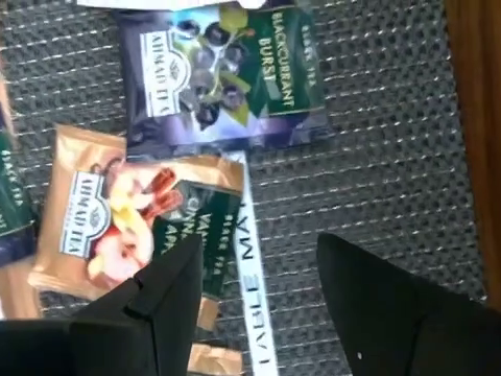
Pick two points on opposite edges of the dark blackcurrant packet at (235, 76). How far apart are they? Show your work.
Actual size: about 7.6 cm
Edges: (124, 86), (318, 69)
Apparent size = sqrt((318 - 124)^2 + (86 - 69)^2) = 195 px
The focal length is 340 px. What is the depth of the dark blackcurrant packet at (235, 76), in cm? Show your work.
Depth = focal length * actual size / apparent size = 340 * 7.6 / 195 = 13.3 cm
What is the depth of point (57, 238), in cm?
13.2
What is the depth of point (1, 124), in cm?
13.8
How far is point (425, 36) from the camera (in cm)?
13.0
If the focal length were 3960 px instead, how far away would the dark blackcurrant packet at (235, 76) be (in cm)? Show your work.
Depth = focal length * actual size / apparent size = 3960 * 7.6 / 195 = 154.3 cm
